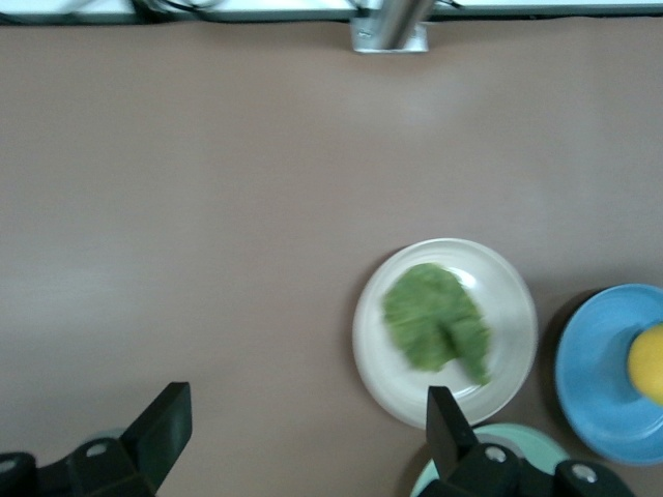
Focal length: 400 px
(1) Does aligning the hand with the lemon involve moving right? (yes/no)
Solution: yes
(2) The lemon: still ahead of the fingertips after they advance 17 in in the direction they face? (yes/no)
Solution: no
